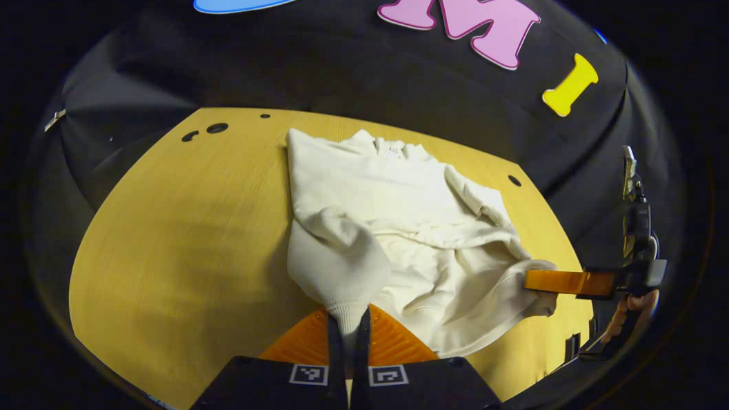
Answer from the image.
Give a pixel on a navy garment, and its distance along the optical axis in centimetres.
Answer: Not in the image.
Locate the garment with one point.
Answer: column 394, row 233
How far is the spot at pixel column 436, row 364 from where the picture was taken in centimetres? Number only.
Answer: 6.1
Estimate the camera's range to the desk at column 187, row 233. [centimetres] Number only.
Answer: 20.6
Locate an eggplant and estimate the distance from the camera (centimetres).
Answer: No eggplant in view.
